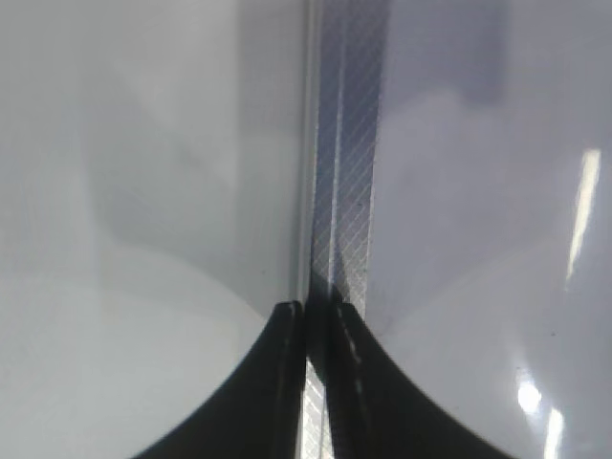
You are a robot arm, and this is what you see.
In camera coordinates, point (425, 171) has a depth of 5 in.
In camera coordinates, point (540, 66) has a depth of 5 in.
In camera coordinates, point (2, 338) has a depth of 5 in.
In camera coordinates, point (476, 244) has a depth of 6 in.
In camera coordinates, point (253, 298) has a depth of 5 in.
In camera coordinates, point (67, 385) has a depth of 5 in.
